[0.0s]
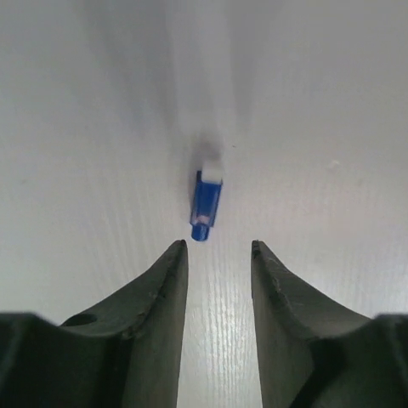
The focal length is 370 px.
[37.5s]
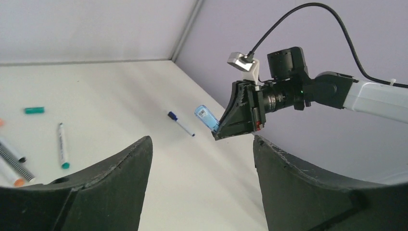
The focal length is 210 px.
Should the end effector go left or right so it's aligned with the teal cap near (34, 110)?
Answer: left
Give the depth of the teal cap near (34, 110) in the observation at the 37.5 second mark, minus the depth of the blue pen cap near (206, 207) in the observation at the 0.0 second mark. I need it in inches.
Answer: 9.9 in
